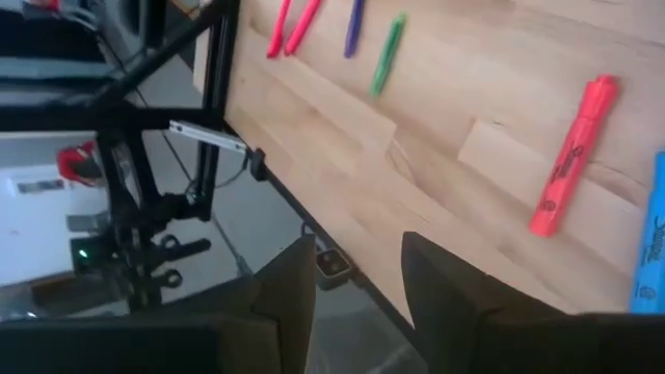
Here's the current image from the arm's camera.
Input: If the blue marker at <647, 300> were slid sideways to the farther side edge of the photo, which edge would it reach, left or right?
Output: left
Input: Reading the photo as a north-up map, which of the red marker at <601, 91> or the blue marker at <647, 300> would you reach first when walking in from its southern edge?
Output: the blue marker
